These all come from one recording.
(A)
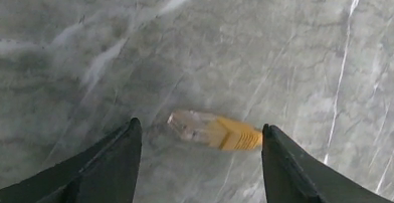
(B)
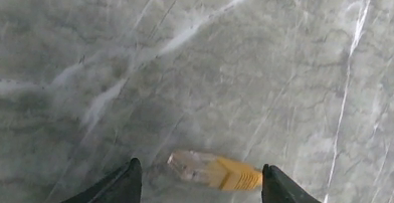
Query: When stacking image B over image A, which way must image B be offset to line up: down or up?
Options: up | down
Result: up
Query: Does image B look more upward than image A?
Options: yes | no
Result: yes
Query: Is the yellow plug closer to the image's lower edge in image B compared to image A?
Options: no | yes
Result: yes
